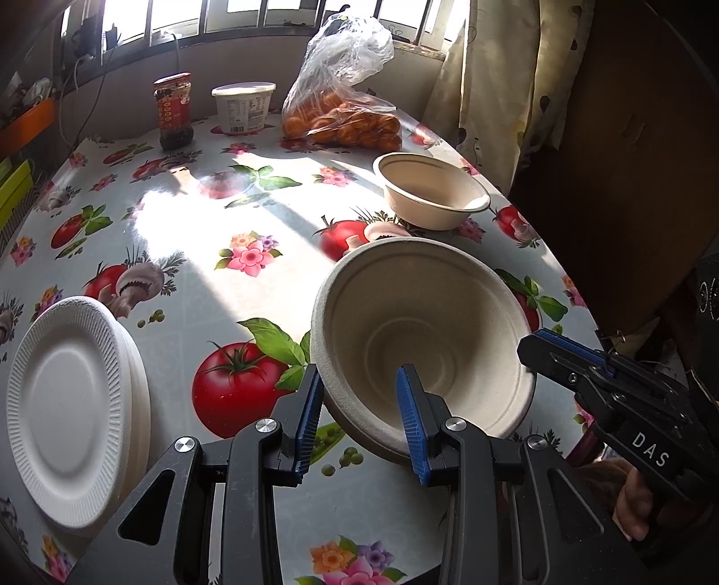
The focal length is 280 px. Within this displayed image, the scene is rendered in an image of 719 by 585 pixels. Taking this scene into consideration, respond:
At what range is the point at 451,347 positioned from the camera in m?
0.183

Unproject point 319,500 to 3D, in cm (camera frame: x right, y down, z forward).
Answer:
(-2.2, 11.3, 12.7)

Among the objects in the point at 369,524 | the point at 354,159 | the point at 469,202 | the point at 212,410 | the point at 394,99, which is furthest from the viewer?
the point at 394,99

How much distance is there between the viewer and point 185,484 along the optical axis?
5.0 centimetres

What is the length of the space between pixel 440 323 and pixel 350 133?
1.175ft

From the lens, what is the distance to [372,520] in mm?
123

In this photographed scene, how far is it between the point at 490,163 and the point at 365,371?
1.901 ft

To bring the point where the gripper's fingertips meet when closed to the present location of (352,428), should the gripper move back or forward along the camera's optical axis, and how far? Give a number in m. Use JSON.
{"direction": "back", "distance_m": 0.023}

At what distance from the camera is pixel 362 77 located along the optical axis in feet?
1.022

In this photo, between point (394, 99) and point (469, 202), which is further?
point (394, 99)

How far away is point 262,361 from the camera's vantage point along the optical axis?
174 mm

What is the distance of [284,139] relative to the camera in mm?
399

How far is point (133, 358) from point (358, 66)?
437 mm

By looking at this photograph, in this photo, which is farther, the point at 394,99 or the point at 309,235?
the point at 394,99

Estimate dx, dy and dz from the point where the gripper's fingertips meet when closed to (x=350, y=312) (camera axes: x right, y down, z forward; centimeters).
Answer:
(-0.4, -2.9, 2.8)

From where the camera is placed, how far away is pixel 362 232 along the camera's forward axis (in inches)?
10.65

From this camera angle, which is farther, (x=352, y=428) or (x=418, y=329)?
(x=418, y=329)

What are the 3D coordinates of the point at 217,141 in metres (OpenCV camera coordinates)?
(-0.242, -0.276, 0.373)

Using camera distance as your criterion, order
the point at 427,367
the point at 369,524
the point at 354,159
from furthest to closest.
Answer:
the point at 354,159, the point at 427,367, the point at 369,524

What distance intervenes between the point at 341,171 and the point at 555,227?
87.8cm

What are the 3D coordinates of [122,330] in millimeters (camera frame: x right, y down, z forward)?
(-168, 20, 143)

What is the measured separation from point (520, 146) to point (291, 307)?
604mm

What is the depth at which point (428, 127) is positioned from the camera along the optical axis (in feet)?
2.205

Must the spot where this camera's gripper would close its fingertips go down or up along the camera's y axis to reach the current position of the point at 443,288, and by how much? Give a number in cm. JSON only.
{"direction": "up", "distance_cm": 4.4}

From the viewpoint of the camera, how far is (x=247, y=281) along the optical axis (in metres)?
0.210

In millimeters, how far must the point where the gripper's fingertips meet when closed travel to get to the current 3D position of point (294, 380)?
59

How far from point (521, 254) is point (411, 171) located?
176 mm
